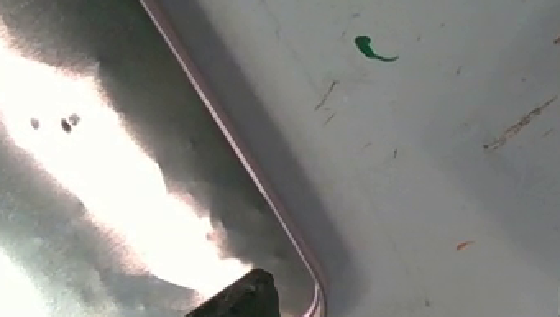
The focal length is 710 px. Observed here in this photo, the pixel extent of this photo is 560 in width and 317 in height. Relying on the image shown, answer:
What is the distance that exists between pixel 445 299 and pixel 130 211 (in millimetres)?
100

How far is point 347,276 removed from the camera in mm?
215

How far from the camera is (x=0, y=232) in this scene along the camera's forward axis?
0.238 metres

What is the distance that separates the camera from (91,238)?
0.760ft

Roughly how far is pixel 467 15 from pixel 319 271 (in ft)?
0.287

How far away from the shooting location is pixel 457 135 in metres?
0.197

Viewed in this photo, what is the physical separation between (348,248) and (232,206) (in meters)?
0.037

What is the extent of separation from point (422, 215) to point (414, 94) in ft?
0.119

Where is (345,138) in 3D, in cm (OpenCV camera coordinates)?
(1.9, -0.6, 20.5)

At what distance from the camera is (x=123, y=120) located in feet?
0.719

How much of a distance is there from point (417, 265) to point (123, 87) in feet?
0.328

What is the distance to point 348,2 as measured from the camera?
19.5 cm

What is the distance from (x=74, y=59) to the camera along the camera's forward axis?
218mm

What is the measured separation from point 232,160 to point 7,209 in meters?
0.074

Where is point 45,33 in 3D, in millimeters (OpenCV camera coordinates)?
(-64, -35, 218)

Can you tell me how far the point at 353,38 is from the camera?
0.198 metres

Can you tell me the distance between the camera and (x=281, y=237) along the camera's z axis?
21.7cm

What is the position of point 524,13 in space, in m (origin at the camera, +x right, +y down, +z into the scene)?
(0.066, -0.039, 0.185)
